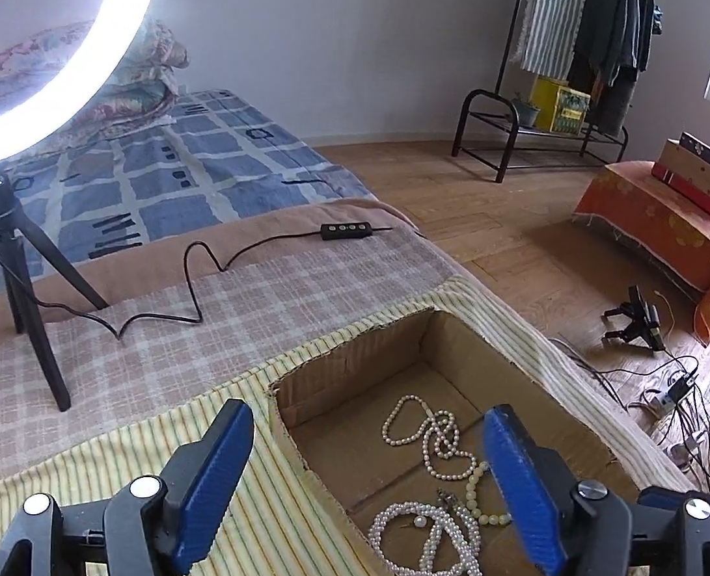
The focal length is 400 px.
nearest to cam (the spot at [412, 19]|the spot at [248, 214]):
the spot at [248, 214]
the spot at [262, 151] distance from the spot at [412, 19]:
50.4 inches
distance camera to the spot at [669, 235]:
44.7 inches
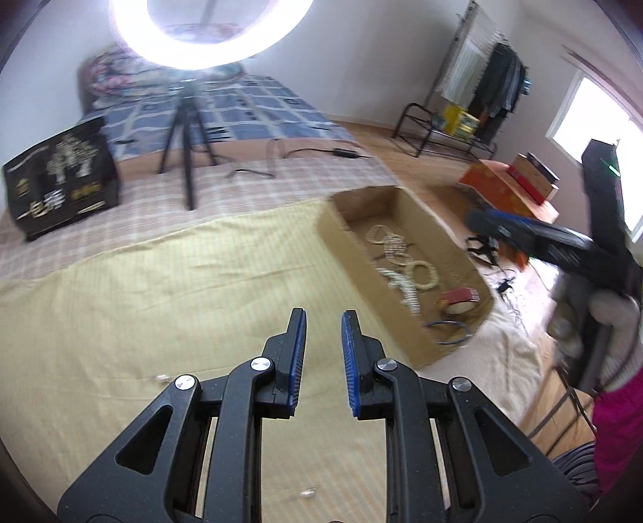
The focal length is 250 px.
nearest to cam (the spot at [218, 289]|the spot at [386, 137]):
the spot at [218, 289]
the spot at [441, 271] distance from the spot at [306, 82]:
63.8 inches
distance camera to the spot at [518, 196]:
46.0 inches
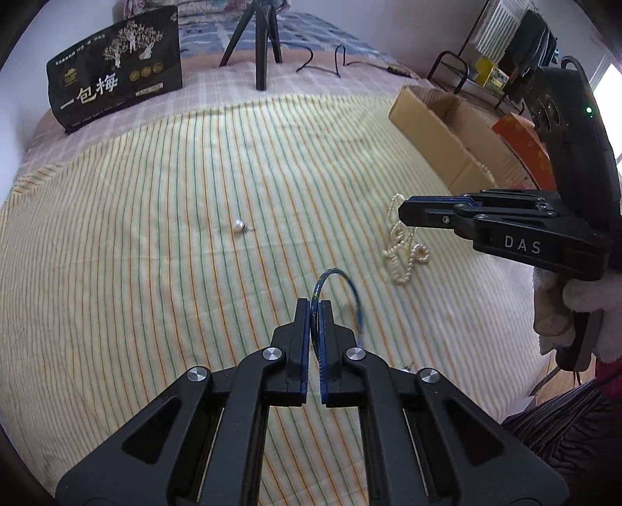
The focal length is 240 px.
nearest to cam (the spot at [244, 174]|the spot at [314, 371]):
the spot at [314, 371]
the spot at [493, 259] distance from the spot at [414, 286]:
5.6 inches
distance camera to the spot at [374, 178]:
9.6 inches
